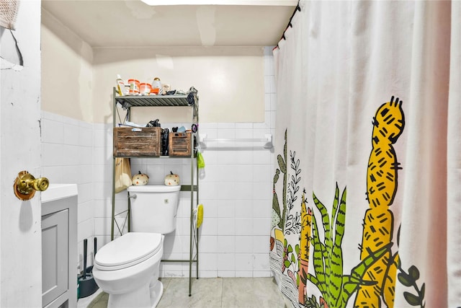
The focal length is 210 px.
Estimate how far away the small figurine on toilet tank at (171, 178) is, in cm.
185.4
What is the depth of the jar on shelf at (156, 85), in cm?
176.7
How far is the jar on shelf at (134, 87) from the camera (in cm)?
175.4
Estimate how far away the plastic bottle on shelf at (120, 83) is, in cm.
175.0
